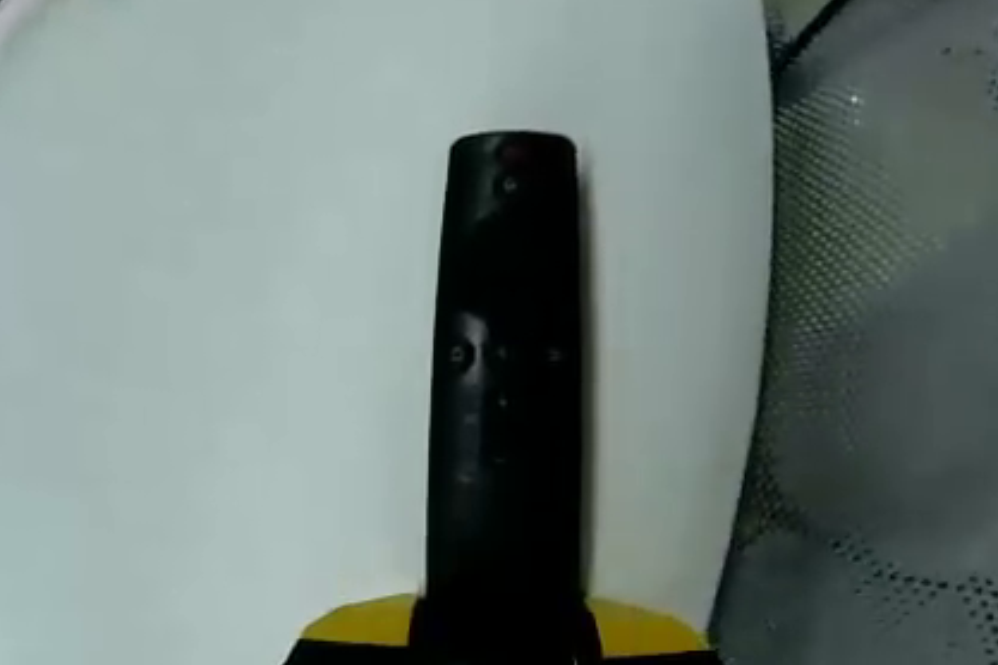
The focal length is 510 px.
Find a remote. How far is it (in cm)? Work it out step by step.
Location: (506, 403)
Edge pixels: (431, 406), (581, 416)
Size in pixels = √((581 - 431)² + (416 - 406)²) = 150 px
Actual size ≈ 3.6 cm
Depth = focal length · actual size / size in pixels = 510 · 3.6 / 150 = 12.2 cm
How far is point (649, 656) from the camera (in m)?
0.077
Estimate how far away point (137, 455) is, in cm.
13.5
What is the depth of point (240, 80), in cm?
16.7
